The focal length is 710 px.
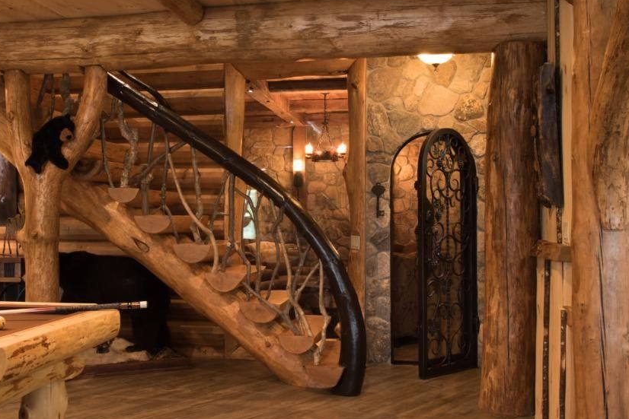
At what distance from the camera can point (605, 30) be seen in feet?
11.4

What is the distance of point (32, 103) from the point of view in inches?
279

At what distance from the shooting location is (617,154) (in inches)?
132

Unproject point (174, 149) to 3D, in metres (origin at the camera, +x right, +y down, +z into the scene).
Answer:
(-1.11, -0.48, 5.53)

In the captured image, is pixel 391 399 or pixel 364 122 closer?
pixel 391 399

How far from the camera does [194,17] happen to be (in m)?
4.98

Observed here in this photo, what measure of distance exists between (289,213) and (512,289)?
1679 millimetres

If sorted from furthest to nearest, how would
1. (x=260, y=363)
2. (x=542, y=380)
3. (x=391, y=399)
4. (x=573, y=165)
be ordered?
(x=260, y=363) > (x=391, y=399) > (x=542, y=380) > (x=573, y=165)

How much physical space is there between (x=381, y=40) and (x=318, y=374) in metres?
2.49

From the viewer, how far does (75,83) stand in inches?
281

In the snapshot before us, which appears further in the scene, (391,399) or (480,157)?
(480,157)

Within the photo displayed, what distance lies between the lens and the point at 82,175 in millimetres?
5820

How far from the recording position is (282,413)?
4.75 m

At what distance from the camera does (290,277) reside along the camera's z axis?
5325mm

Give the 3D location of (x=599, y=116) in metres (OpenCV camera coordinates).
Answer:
(1.28, -0.42, 3.29)

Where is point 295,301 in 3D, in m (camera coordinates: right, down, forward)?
(-0.14, 0.70, 5.33)

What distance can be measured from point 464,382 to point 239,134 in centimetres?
311

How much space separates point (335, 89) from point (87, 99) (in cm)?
435

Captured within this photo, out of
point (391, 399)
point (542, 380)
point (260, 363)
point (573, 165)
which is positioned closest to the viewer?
point (573, 165)

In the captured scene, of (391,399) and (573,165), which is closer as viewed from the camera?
(573,165)

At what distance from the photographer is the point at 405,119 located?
21.7 ft

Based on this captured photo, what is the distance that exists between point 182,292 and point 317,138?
7.43 m

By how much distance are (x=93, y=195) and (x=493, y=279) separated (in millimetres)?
3202
